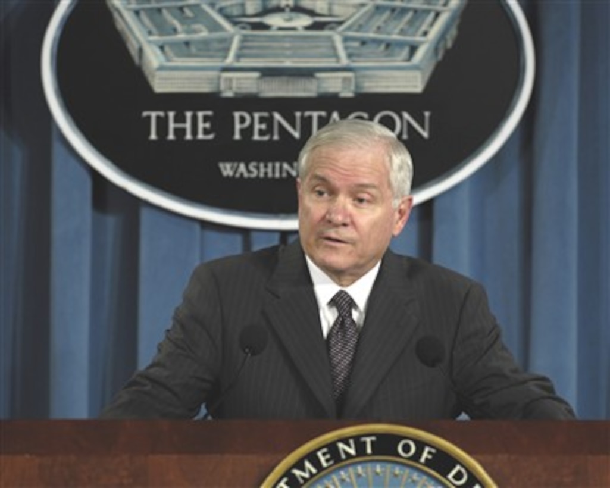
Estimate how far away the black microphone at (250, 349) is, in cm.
598.9
